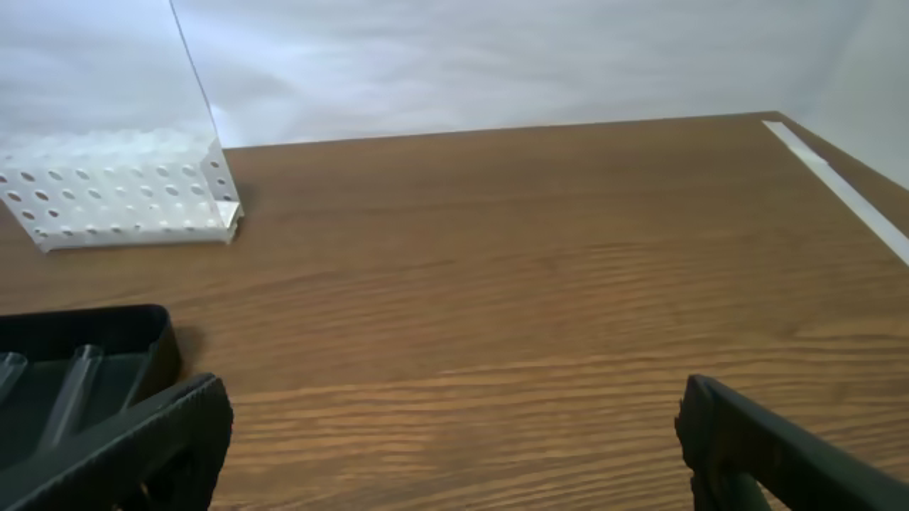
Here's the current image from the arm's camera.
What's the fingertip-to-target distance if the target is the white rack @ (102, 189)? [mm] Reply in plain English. approx 441 millimeters
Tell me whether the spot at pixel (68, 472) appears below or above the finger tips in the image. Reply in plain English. In the image, the spot at pixel (68, 472) is below the finger tips.
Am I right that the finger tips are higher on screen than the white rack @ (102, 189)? no
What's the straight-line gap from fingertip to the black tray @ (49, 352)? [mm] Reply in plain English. approx 368 millimeters
